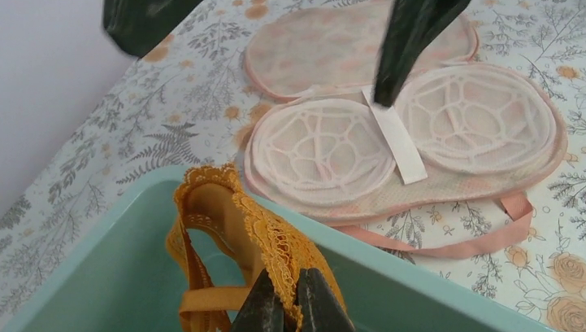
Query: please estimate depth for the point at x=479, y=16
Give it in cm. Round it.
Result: 50
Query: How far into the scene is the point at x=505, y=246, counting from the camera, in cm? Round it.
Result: 31
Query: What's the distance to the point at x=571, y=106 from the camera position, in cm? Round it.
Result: 38
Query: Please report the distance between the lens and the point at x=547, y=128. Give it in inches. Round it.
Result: 13
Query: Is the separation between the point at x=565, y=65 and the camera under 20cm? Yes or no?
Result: No
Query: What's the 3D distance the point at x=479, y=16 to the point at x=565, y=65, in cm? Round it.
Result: 13
